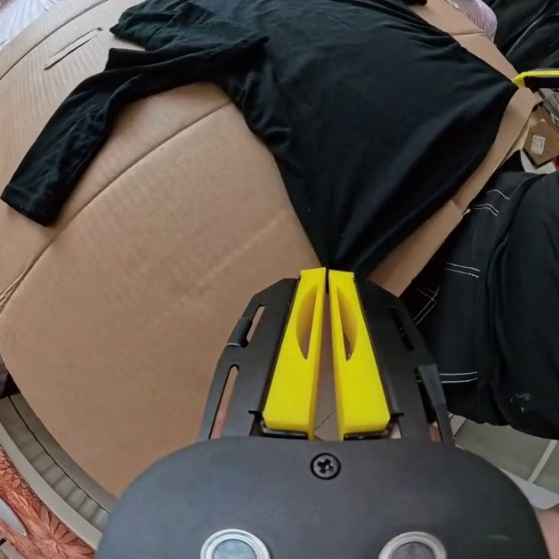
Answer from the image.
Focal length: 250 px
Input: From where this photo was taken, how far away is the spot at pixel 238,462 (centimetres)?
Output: 4.9 centimetres
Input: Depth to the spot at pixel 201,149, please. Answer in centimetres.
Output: 21.7 centimetres
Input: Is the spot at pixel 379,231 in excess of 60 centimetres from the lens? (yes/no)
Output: no
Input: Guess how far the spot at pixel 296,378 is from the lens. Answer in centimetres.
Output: 7.4 centimetres
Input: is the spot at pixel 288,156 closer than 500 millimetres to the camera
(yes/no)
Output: yes
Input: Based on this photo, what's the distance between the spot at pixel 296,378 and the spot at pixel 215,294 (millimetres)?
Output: 150 millimetres
